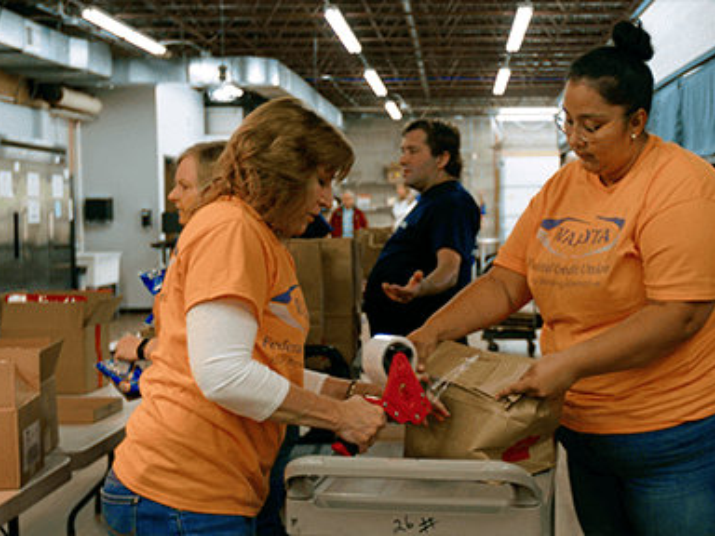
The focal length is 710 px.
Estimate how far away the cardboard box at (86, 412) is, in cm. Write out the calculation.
Opposite edges: (57, 408), (122, 408)
Physical span ≈ 22.5 cm
Apparent span = 122 - 57 = 65 px
Distance from the camera = focal length × physical span / apparent span = 710 × 22.5 / 65 = 245.8 cm
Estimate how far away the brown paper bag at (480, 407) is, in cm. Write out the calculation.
Opposite edges: (404, 430), (556, 450)
Physical span ≈ 29.9 cm
Apparent span = √((556 - 404)² + (450 - 430)²) = 153 px
Distance from the camera = focal length × physical span / apparent span = 710 × 29.9 / 153 = 138.8 cm
